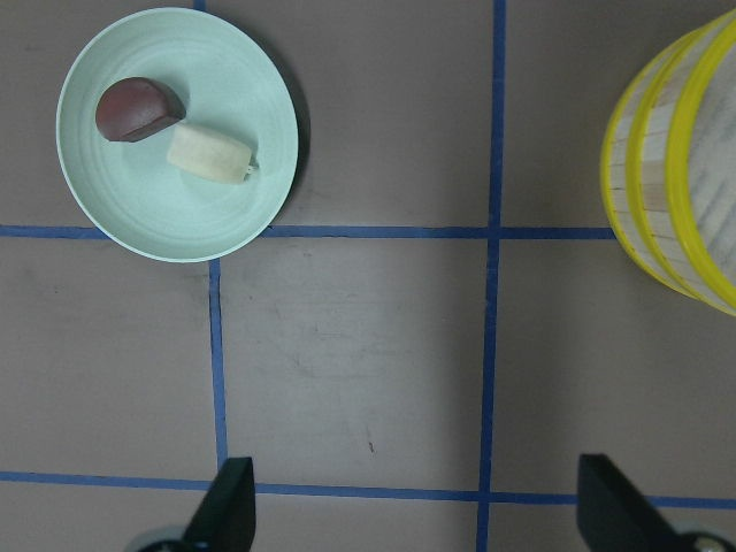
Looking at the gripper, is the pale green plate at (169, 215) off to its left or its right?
left
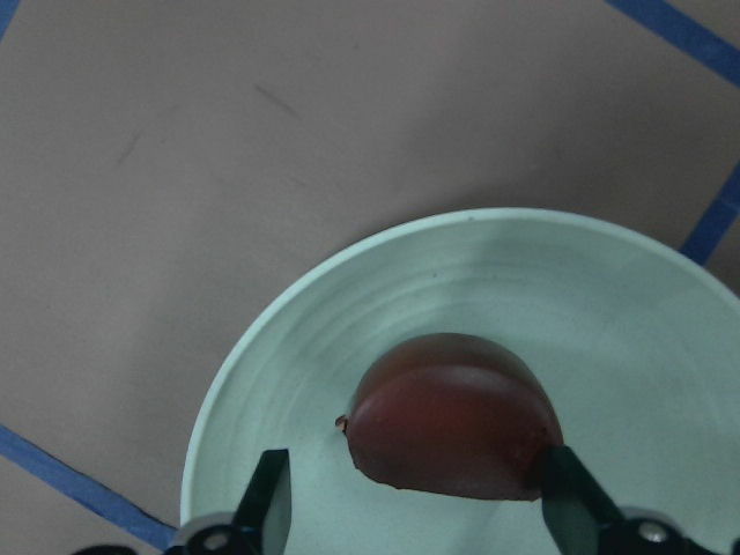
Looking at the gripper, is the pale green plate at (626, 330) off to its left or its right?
right
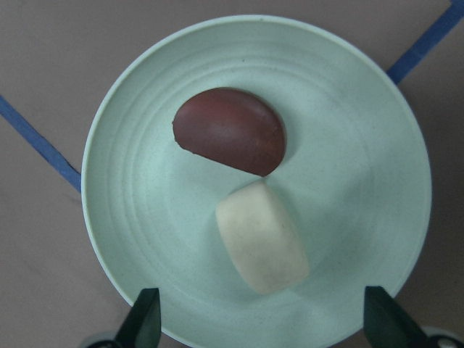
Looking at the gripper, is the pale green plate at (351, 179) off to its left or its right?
right
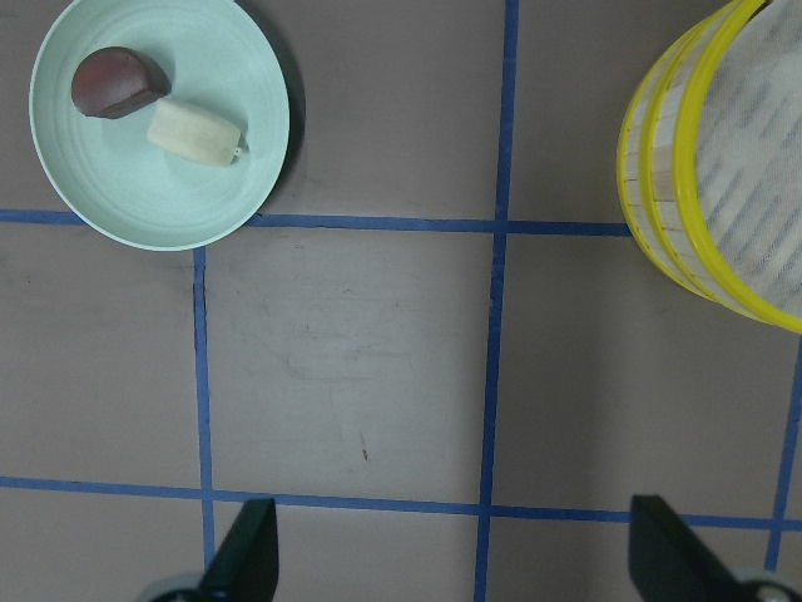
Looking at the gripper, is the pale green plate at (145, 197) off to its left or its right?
left
